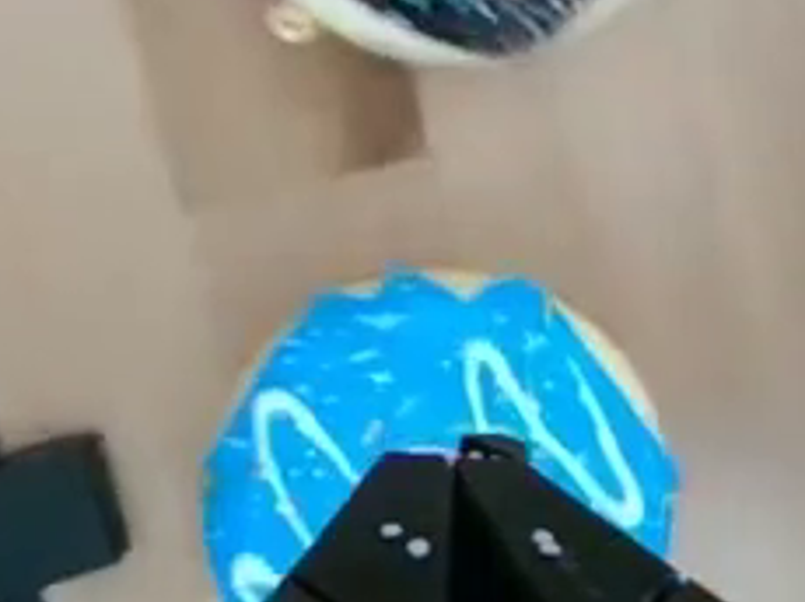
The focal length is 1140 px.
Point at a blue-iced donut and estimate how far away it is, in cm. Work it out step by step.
Pixel: (418, 362)
Opposite edges: (208, 462), (644, 397)
Apparent size = sqrt((644 - 208)^2 + (462 - 397)^2) = 441 px
Real size ≈ 7.5 cm
Distance from the camera = focal length * real size / apparent size = 1140 * 7.5 / 441 = 19.4 cm
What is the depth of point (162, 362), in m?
0.213
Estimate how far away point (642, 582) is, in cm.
7.4
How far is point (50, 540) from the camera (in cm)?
21.3
